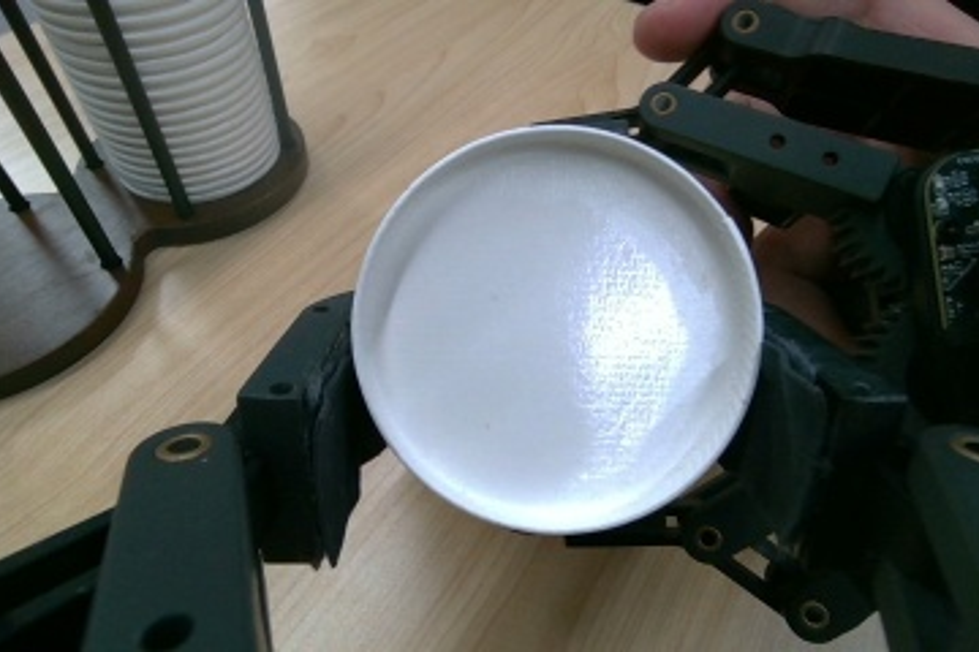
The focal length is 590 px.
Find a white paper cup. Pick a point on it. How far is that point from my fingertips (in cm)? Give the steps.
Where the fingertips would meet: pixel (531, 336), depth ≈ 11.2 cm
White paper cup: pixel (556, 321), depth ≈ 8.6 cm
Ahead = object depth - fingertip depth = 8.6 - 11.2 = -2.6 cm
Right of the fingertips ≈ 0.1 cm
Down from the fingertips ≈ -0.3 cm
Total distance = √(ahead² + right² + down²) = √((-2.6)² + 0.1² + (-0.3)²) = 2.6 cm
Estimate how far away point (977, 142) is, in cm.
11.6
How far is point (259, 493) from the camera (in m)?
0.073
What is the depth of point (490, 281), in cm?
8.8
